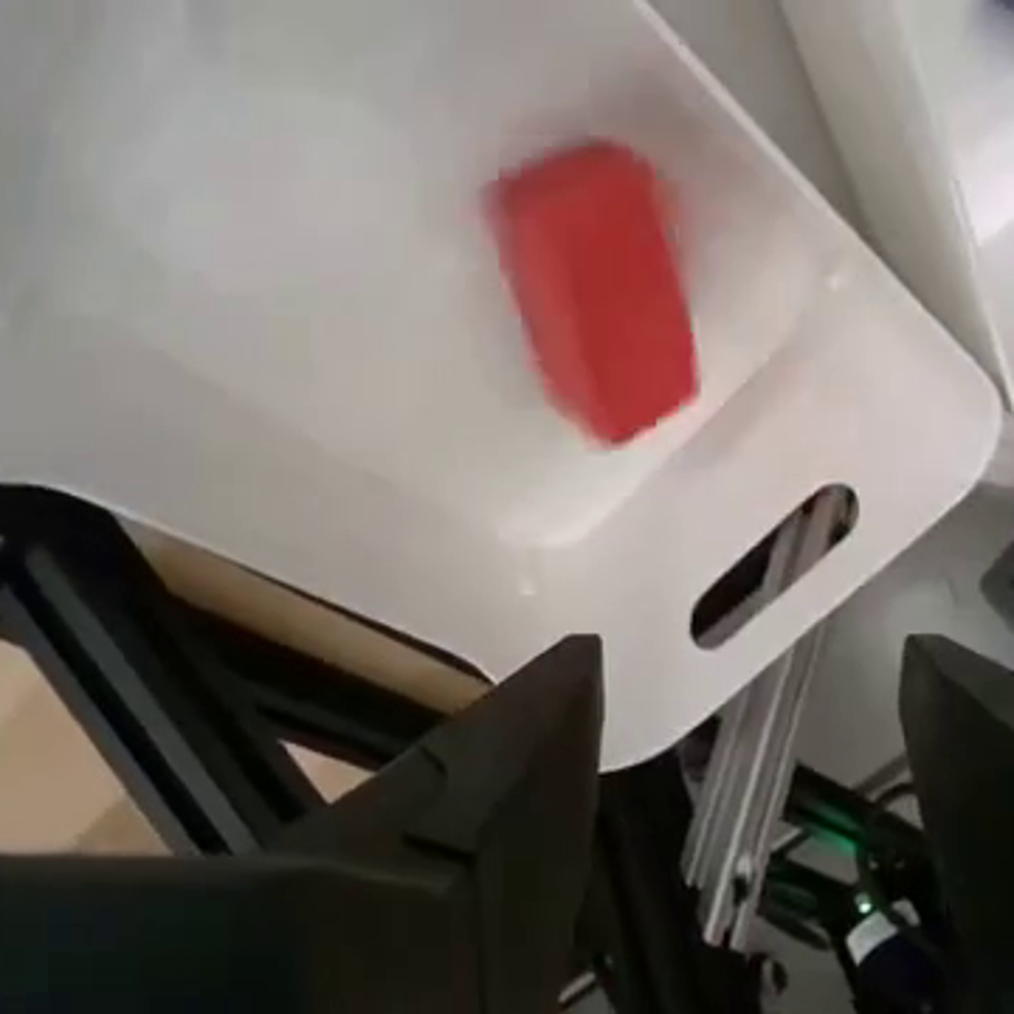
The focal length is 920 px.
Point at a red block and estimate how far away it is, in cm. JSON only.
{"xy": [590, 288], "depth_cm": 20.1}
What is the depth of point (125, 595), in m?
0.178
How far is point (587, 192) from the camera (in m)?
0.197
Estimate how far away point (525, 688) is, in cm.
8.7
